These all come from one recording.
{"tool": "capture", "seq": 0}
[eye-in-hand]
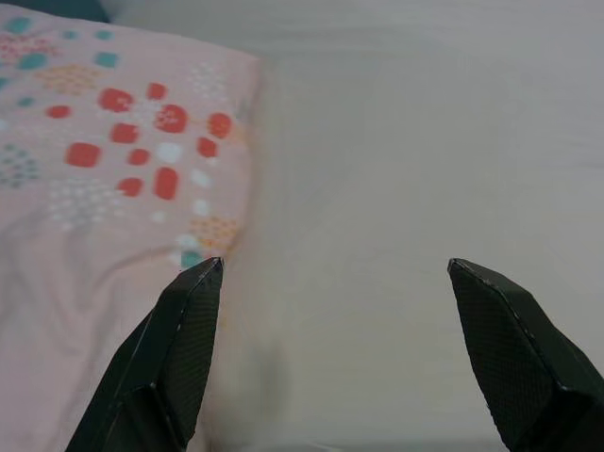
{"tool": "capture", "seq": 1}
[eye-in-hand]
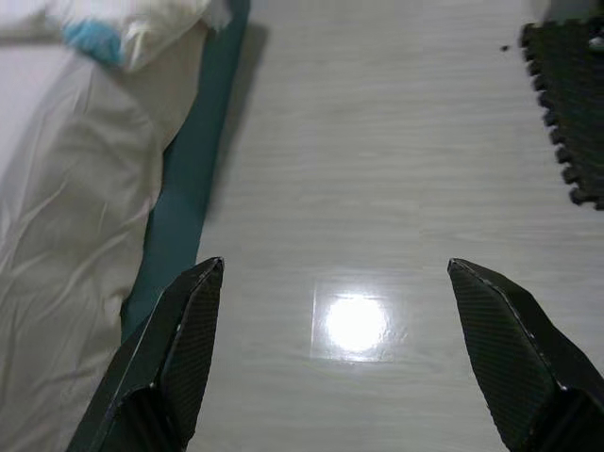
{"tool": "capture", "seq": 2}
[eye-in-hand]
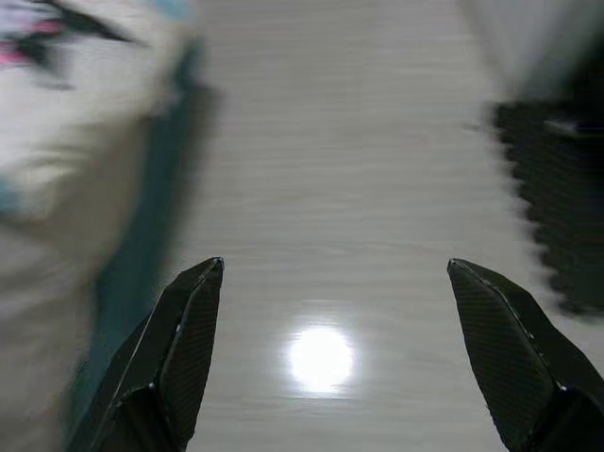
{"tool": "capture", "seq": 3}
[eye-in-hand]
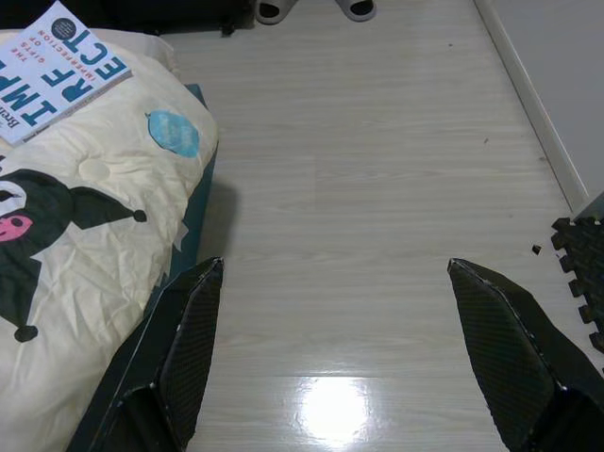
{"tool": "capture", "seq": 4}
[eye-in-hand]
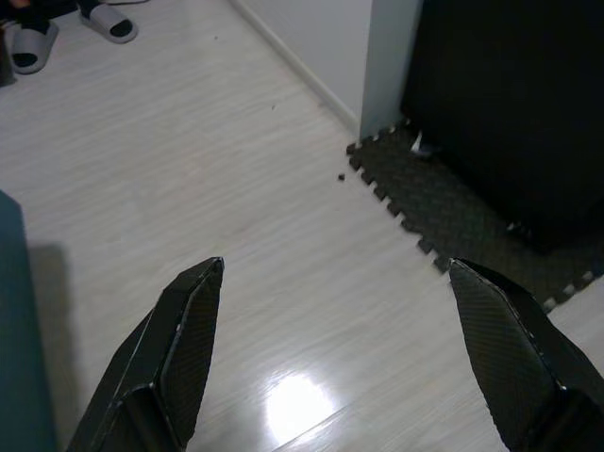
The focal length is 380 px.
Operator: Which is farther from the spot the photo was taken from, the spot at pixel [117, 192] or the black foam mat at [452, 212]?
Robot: spot at pixel [117, 192]
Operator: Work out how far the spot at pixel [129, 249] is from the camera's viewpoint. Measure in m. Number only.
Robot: 0.89
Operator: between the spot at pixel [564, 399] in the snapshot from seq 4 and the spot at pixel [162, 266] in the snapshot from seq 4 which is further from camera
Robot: spot at pixel [162, 266] in the snapshot from seq 4
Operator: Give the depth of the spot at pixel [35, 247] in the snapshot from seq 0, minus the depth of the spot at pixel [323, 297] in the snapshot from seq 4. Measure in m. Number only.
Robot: -0.48
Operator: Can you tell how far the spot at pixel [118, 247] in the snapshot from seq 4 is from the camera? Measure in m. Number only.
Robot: 0.90
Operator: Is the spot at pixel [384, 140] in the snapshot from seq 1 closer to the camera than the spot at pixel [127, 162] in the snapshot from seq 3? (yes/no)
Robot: No.
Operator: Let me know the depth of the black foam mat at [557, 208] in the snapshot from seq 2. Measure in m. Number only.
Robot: 0.87
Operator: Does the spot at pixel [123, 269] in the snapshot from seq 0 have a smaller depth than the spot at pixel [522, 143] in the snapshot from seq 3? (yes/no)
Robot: Yes.
